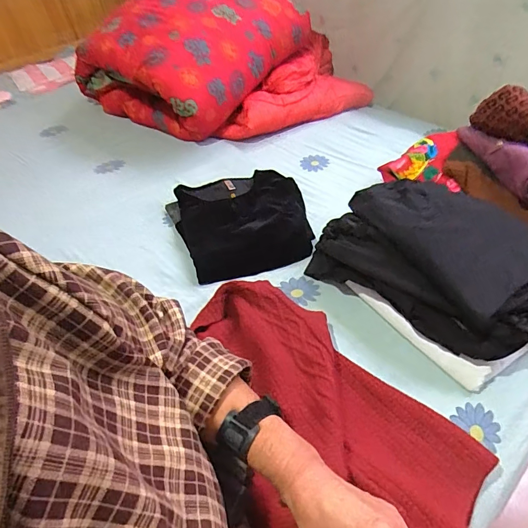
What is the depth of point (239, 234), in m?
0.887
